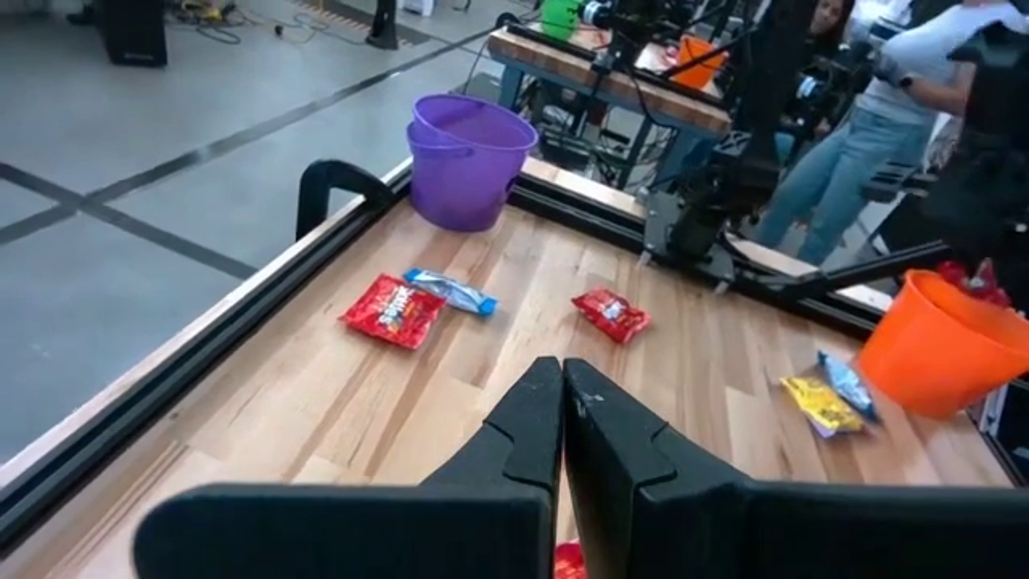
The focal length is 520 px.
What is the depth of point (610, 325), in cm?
53.6
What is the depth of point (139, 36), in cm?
261.2
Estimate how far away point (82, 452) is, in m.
0.29
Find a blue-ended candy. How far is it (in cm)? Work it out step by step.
Position in the image: (462, 296)
Edges: (407, 272), (494, 310)
Size in pixels = sqrt((494 - 407)^2 + (310 - 272)^2) = 95 px
Real size ≈ 9.4 cm
Depth = focal length * real size / size in pixels = 520 * 9.4 / 95 = 51.5 cm
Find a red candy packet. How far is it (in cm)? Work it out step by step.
Position in the image: (394, 312)
Edges: (360, 297), (430, 327)
Size in pixels = sqrt((430 - 360)^2 + (327 - 297)^2) = 76 px
Real size ≈ 6.9 cm
Depth = focal length * real size / size in pixels = 520 * 6.9 / 76 = 47.2 cm
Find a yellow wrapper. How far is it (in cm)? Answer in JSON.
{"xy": [820, 402], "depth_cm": 53.9}
